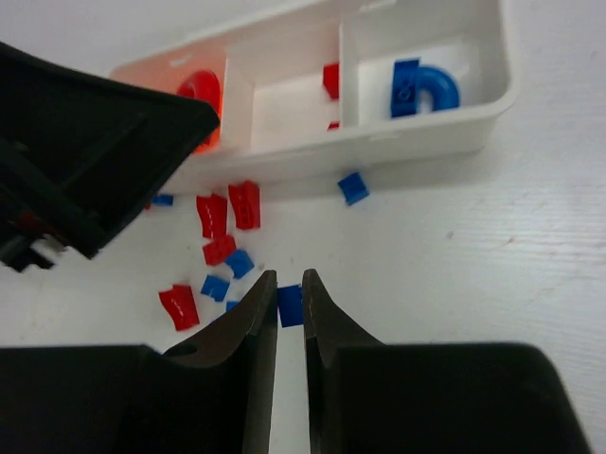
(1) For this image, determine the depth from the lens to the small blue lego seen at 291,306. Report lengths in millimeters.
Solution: That's 148 millimeters.
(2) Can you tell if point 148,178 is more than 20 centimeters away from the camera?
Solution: No.
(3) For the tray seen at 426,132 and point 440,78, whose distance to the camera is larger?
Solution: Probably point 440,78.
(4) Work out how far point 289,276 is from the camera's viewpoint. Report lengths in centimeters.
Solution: It's roughly 26.1 centimeters from the lens.
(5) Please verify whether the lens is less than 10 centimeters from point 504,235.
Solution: No.
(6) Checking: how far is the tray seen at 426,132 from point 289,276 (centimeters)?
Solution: I get 13.1 centimeters.
